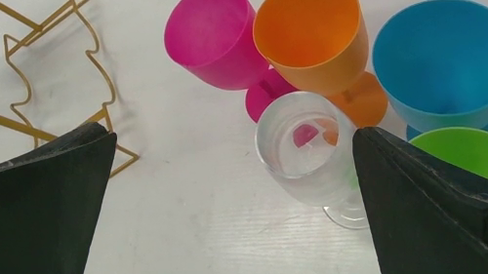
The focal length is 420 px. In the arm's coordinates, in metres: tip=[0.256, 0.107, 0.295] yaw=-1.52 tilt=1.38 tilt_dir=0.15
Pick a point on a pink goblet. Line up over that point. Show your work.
Pink goblet: pixel (209, 30)
Where the gripper would land: (374, 237)
Offset right in the image: about -0.109 m
Offset up in the image: about 0.181 m
Image right, in the arm's axes = (cos(yaw), sin(yaw)) = (cos(-1.52), sin(-1.52)) = (0.051, -0.999)
Image up, in the arm's axes = (-sin(yaw), cos(yaw)) = (0.999, 0.051)
Move = offset right * image right + offset up * image up = -0.109 * (0.051, -0.999) + 0.181 * (0.999, 0.051) = (0.175, 0.118) m
Target = tip + move = (0.256, 0.107) + (0.175, 0.118) = (0.431, 0.225) m
Length of the move = sqrt(0.175^2 + 0.118^2) = 0.211 m
Already lined up (within 0.02 m)? 0.211 >= 0.02, so no
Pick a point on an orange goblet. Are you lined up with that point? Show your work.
Orange goblet: pixel (309, 25)
Where the gripper would land: (374, 237)
Offset right in the image: about -0.013 m
Offset up in the image: about 0.163 m
Image right, in the arm's axes = (cos(yaw), sin(yaw)) = (cos(-1.52), sin(-1.52)) = (0.051, -0.999)
Image up, in the arm's axes = (-sin(yaw), cos(yaw)) = (0.999, 0.051)
Move = offset right * image right + offset up * image up = -0.013 * (0.051, -0.999) + 0.163 * (0.999, 0.051) = (0.162, 0.021) m
Target = tip + move = (0.256, 0.107) + (0.162, 0.021) = (0.418, 0.128) m
Length of the move = sqrt(0.162^2 + 0.021^2) = 0.163 m
Lined up (within 0.02 m)? 0.163 >= 0.02, so no
